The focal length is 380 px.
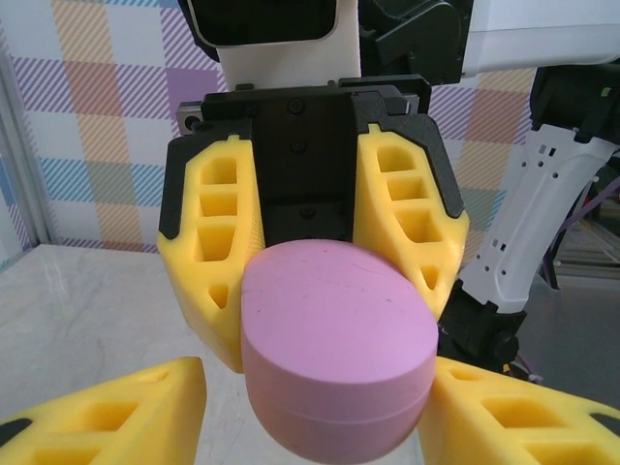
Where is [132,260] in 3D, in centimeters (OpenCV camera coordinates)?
(-32.9, 5.0, 72.4)

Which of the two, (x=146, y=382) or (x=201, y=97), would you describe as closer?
(x=146, y=382)

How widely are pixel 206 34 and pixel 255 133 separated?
3.5cm

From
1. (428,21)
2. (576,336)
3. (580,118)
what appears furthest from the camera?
(576,336)

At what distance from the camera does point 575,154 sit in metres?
0.344

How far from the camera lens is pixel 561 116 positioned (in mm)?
353

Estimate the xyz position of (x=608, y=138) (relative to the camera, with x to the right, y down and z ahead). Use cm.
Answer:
(27.0, -8.5, 33.4)

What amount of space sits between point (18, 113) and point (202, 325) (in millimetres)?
809

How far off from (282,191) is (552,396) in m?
0.109

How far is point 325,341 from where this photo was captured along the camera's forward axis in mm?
67

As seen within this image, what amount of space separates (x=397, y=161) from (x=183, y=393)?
0.086 meters

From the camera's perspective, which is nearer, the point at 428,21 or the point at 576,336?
the point at 428,21

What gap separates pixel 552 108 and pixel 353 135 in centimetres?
32.5

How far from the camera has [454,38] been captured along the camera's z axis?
0.214 meters

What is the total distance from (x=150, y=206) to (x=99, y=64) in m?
0.270

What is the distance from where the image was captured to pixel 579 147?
341 mm

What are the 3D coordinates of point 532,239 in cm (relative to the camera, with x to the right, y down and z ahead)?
(23.1, 0.6, 38.4)

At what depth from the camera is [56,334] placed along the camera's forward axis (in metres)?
0.543

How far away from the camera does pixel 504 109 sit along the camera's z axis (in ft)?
2.136

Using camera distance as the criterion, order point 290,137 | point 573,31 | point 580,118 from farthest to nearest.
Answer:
1. point 580,118
2. point 573,31
3. point 290,137

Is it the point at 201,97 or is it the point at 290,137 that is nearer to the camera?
the point at 290,137

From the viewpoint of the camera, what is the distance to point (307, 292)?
0.260 feet

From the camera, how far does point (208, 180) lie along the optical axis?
4.46 inches
